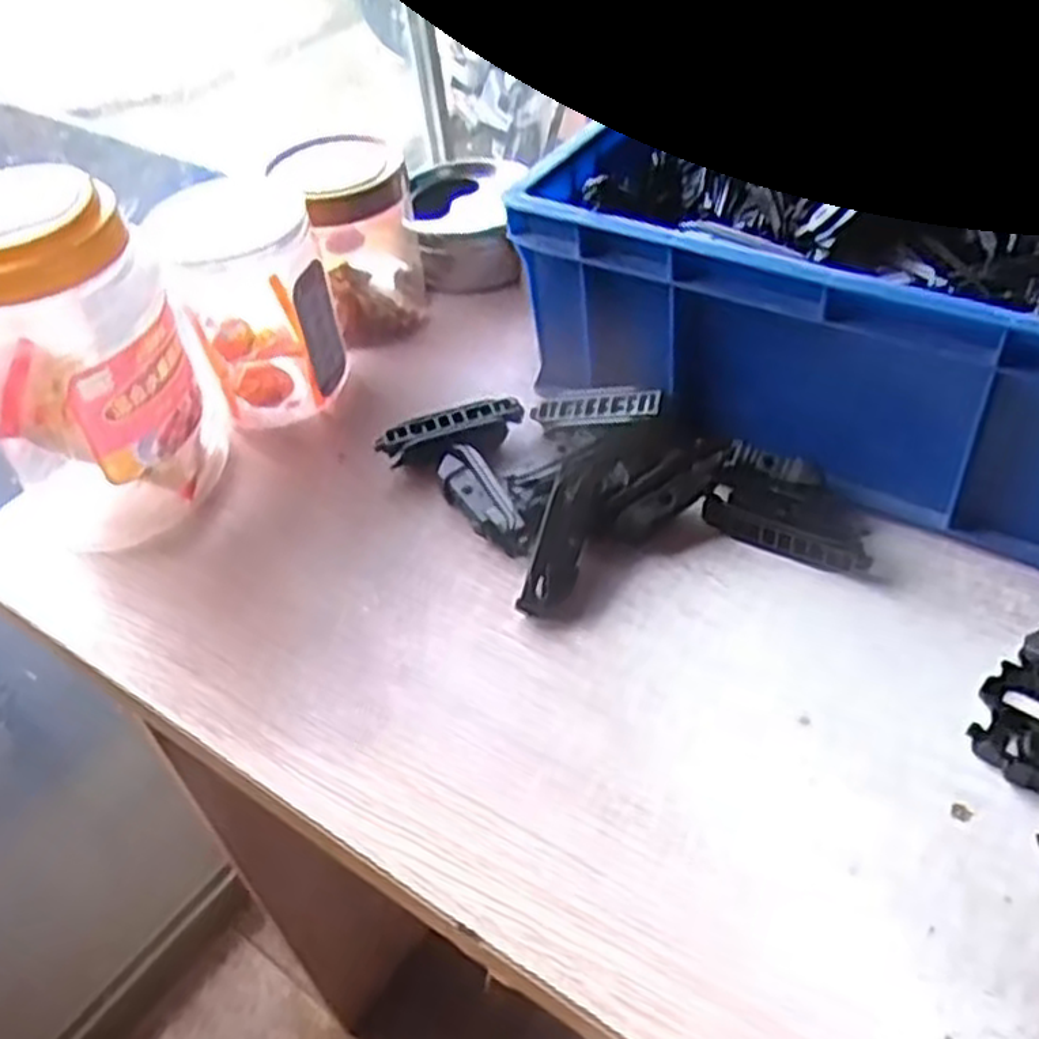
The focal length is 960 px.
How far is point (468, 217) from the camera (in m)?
0.621
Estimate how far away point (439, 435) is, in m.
0.510
